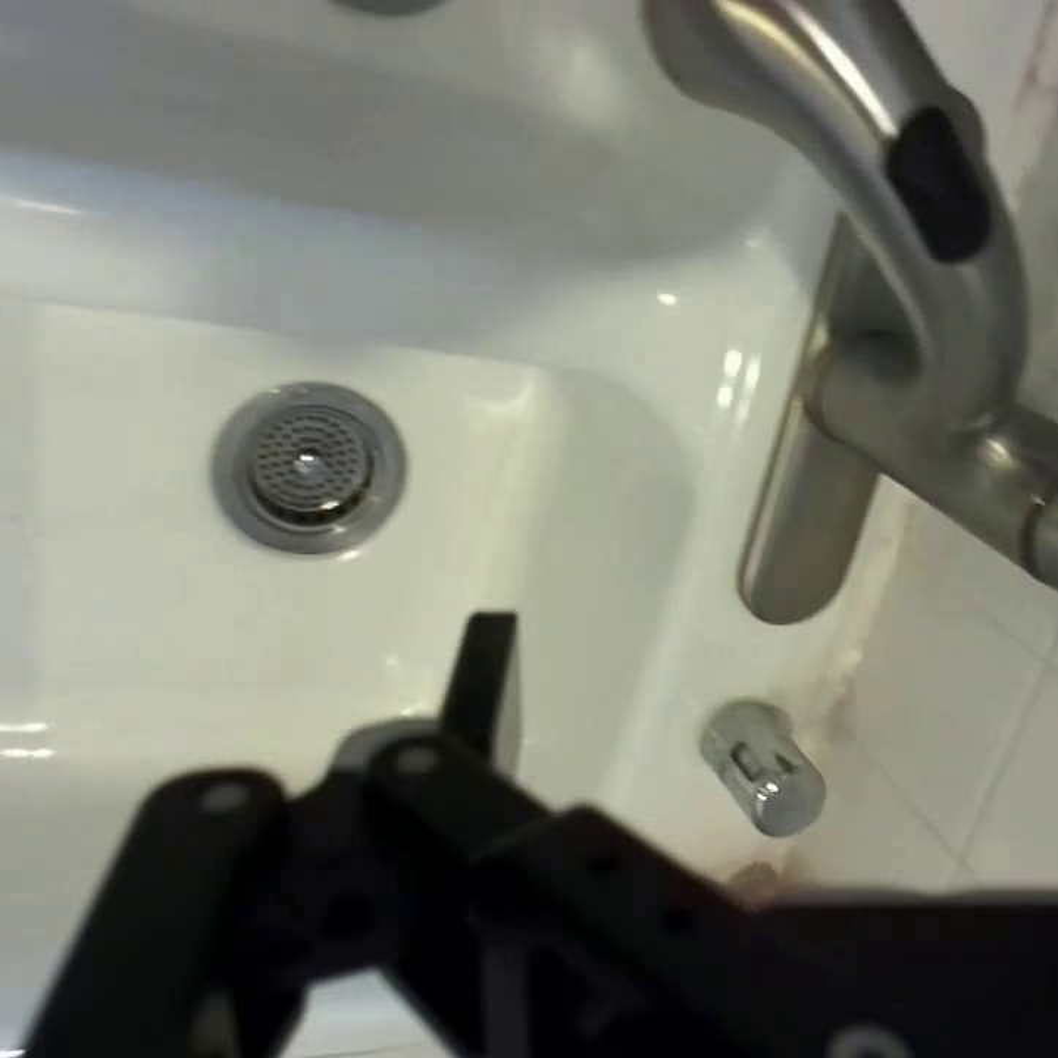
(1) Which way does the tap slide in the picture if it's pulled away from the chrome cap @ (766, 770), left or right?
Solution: right
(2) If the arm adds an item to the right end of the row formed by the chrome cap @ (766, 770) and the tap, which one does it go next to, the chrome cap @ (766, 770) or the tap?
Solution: the tap
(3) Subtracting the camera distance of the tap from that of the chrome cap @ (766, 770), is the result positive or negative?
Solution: positive
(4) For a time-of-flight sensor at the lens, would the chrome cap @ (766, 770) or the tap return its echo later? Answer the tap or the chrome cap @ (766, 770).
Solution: the chrome cap
